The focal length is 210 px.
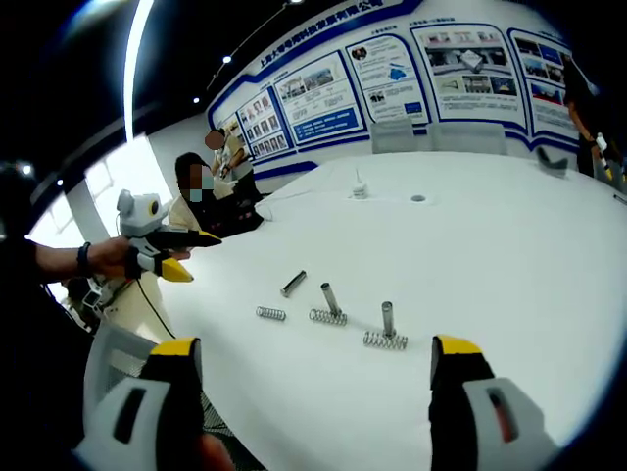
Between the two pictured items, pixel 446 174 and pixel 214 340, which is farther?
pixel 446 174

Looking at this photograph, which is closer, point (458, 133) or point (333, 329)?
point (333, 329)

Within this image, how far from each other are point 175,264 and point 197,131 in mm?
5041

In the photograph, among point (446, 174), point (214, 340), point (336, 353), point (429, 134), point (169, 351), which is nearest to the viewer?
point (169, 351)

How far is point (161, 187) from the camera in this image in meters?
3.247

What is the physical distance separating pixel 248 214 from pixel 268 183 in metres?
3.311

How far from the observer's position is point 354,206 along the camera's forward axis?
1.820ft

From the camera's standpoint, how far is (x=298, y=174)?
10.362ft

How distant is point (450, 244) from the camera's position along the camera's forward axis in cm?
31.0

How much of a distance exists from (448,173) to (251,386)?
772mm

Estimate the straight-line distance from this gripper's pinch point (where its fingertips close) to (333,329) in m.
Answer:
0.143

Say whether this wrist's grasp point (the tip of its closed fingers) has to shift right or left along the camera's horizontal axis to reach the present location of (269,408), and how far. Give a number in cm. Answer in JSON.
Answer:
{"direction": "left", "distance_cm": 5.9}

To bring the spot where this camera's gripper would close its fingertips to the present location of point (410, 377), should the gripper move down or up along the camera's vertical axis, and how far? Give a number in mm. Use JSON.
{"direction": "down", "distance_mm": 80}

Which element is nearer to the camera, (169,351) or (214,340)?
(169,351)

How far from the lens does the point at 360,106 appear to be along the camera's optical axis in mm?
1900

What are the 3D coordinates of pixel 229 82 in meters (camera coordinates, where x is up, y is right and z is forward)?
(2.917, -1.589, 2.658)

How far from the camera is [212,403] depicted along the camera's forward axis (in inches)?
7.48

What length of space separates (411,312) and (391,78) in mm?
2223

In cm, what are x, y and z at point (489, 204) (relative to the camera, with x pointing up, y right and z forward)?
(9.2, 41.2, 35.9)

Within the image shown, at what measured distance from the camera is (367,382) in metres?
0.181

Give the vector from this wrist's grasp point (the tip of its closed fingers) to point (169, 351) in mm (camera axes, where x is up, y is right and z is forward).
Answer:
(10, -75, -56)

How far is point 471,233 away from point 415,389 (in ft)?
0.985

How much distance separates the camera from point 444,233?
13.45 inches

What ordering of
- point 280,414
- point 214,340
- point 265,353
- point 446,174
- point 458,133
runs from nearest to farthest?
point 280,414 → point 265,353 → point 214,340 → point 446,174 → point 458,133

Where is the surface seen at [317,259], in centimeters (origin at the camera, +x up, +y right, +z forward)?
(-3.2, 0.2, 40.3)

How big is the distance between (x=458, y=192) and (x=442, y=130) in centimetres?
57.9

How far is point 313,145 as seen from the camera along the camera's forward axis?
2633mm
